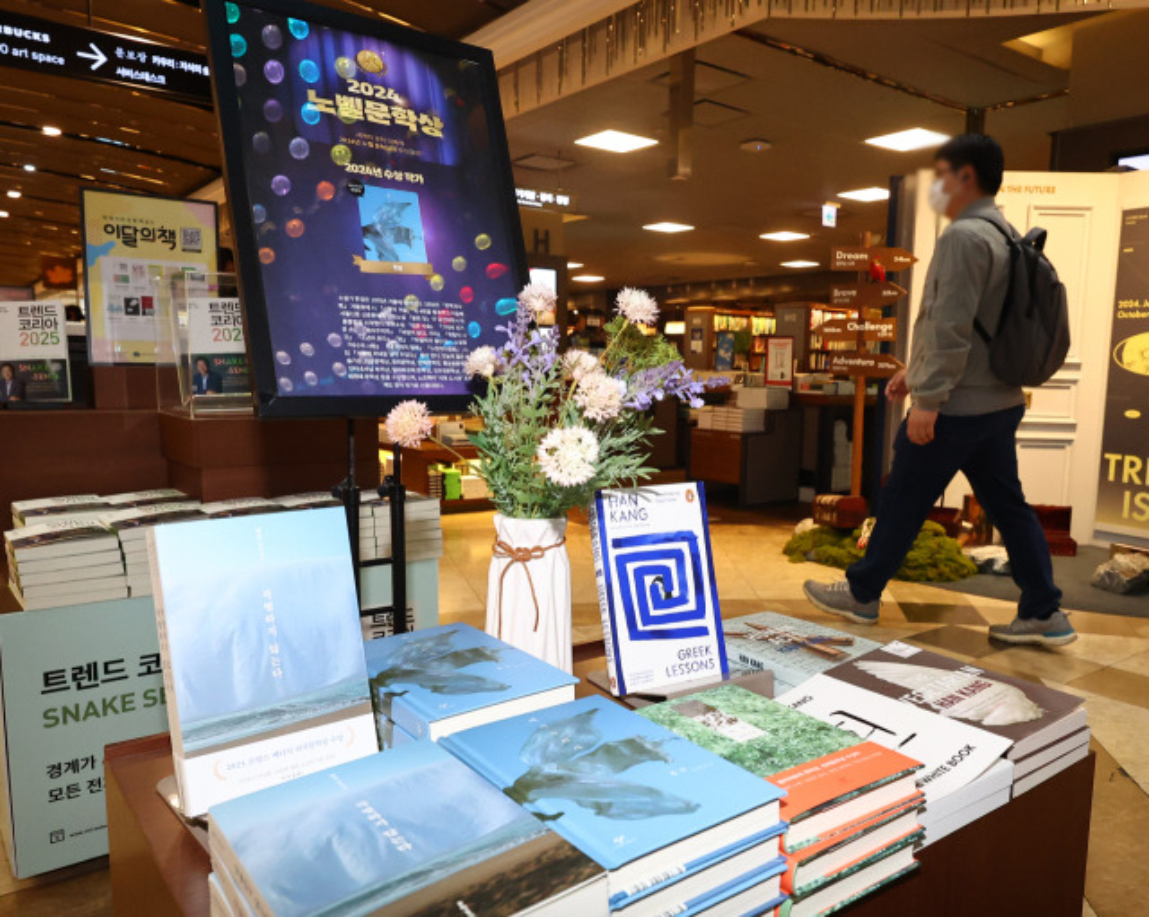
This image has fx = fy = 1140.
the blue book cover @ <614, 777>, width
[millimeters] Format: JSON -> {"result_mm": 119}
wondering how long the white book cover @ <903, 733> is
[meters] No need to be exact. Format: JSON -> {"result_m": 0.18}
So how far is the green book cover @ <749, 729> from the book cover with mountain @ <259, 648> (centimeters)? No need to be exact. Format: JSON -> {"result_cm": 37}
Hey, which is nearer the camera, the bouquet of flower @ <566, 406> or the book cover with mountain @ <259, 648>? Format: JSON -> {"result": "book cover with mountain"}
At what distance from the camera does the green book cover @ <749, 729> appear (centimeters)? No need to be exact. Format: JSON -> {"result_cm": 87}
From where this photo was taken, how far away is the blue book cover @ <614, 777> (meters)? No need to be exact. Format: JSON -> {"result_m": 0.75}
